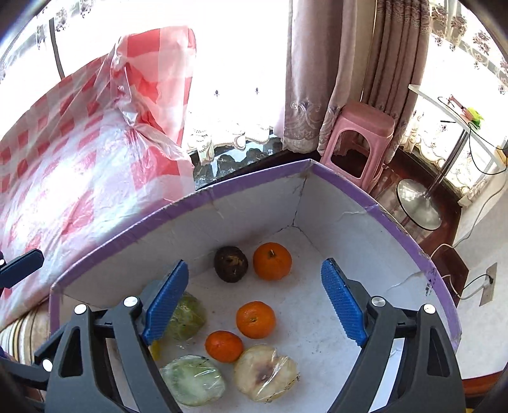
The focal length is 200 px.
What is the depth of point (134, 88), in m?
0.207
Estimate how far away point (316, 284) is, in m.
0.220
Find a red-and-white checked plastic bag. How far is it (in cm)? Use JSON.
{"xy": [94, 157], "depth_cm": 21.5}
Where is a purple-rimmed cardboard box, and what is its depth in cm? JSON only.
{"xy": [298, 205], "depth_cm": 23.6}
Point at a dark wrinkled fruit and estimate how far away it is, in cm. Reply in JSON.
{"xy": [230, 261], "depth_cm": 21.2}
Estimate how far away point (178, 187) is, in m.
0.185
